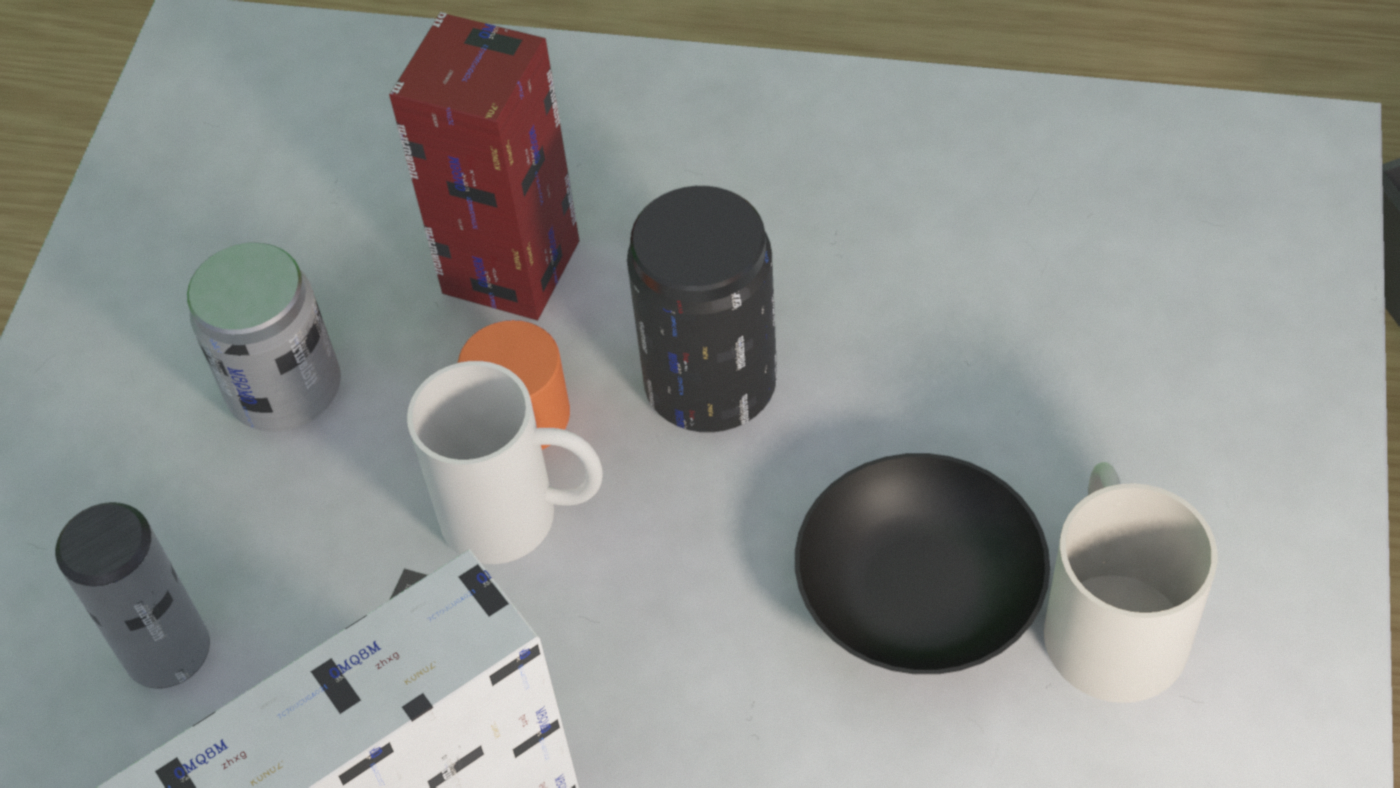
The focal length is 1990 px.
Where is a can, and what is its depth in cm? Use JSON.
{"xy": [133, 594], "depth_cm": 110.0}
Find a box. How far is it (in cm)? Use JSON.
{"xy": [488, 163], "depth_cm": 120.5}
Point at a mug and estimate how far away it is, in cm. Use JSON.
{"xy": [502, 483], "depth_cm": 115.7}
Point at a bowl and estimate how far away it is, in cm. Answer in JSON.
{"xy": [922, 563], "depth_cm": 120.5}
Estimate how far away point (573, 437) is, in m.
1.161
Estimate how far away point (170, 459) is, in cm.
128.3
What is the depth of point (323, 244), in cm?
137.8
